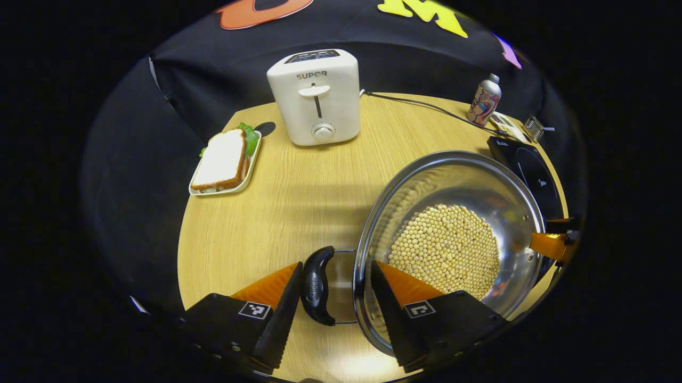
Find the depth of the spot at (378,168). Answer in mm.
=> Approx. 247 mm
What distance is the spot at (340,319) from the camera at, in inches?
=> Approx. 5.7 in
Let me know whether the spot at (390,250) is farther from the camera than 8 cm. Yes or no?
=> Yes
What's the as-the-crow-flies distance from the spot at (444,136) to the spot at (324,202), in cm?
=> Approx. 28.3 cm
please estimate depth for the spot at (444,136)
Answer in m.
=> Approx. 0.282 m
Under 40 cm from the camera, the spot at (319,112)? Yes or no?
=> Yes
